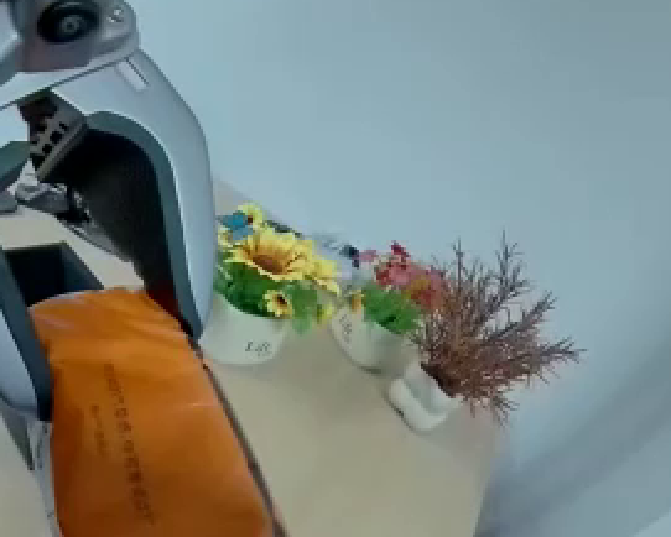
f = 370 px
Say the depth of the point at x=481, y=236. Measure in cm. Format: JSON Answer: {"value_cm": 89.5}
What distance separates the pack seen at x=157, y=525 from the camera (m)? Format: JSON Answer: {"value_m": 0.069}
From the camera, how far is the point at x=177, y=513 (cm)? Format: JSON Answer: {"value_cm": 7.3}
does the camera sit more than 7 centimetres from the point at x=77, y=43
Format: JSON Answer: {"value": true}
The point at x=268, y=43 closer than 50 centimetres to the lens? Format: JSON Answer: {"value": false}
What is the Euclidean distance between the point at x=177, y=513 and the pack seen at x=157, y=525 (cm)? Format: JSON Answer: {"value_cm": 0.6}
